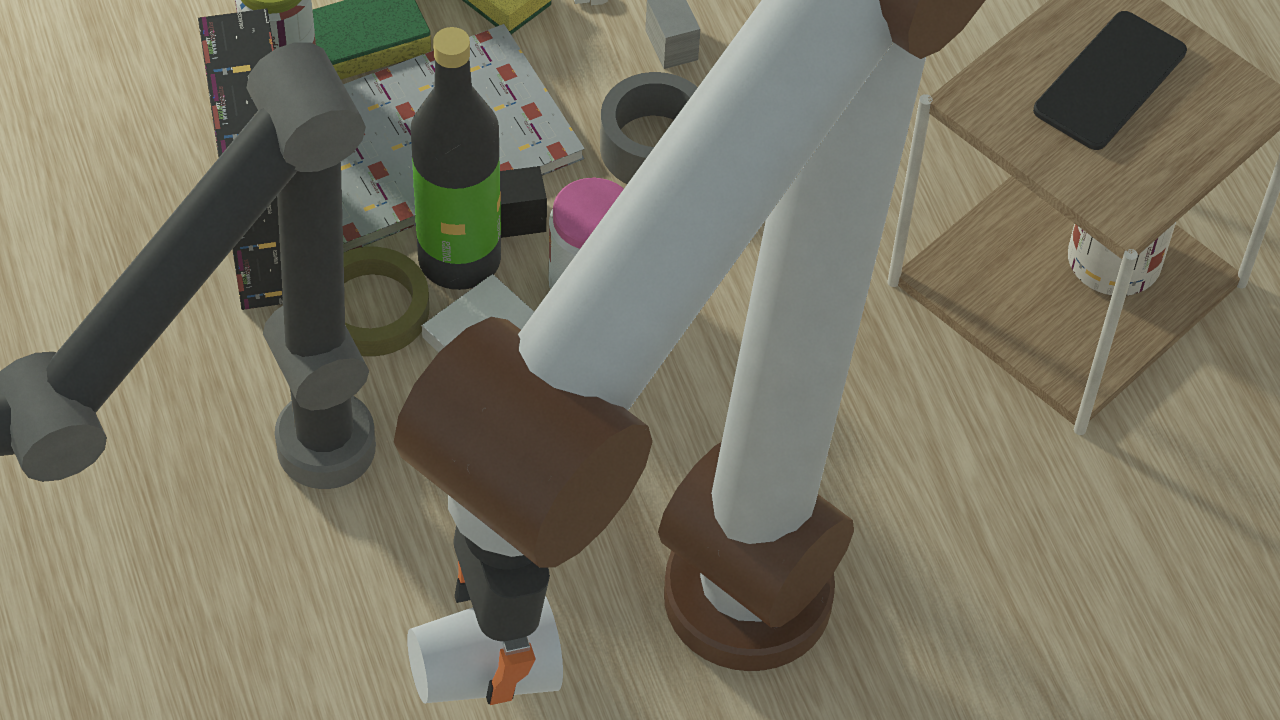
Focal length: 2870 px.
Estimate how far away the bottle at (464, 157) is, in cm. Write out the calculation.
True span: about 7.5 cm
Endpoints: (412, 159), (499, 157)
Apparent span = sqrt((499 - 412)^2 + (159 - 157)^2) = 87 px
Depth = focal length * true span / apparent span = 2870 * 7.5 / 87 = 247.4 cm
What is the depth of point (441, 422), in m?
1.744
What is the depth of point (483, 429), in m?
1.731
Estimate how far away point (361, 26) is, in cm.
273.3
